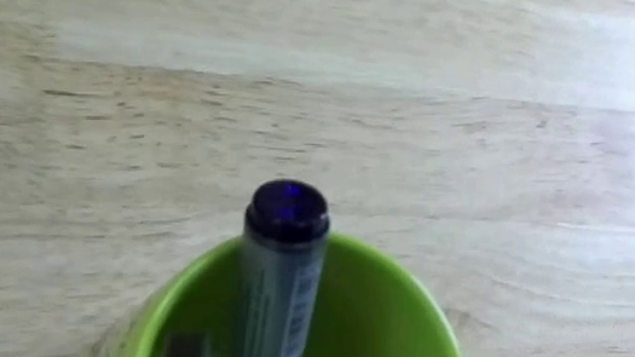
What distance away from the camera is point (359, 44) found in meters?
0.35

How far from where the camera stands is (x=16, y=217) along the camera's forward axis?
280mm

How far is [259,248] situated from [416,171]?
164 mm

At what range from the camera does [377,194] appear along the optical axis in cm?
33.6

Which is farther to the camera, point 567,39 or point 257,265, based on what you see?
point 567,39

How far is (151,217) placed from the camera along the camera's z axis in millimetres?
298

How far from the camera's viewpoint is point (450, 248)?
341mm

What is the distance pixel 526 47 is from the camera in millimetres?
386

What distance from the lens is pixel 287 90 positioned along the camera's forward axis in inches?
13.15

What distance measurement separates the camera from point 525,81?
1.246 ft

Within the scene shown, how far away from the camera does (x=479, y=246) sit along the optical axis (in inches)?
13.66

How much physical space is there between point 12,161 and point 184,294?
4.46 inches

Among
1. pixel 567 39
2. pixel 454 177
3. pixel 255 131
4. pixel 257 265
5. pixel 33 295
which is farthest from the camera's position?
pixel 567 39

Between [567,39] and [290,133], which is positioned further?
[567,39]

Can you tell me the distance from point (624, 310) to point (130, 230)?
20.4 centimetres

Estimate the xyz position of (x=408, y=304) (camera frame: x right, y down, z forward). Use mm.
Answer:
(22, 32, 222)

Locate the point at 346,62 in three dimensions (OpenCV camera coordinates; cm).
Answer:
(1.1, -4.4, 34.8)

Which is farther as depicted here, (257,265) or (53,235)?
(53,235)

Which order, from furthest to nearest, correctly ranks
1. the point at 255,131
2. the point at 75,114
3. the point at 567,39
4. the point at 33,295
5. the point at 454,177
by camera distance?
the point at 567,39 → the point at 454,177 → the point at 255,131 → the point at 75,114 → the point at 33,295

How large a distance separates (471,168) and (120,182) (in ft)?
0.46

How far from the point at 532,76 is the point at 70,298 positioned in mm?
213

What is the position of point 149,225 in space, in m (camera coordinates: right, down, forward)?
(-0.057, 0.016, 0.297)
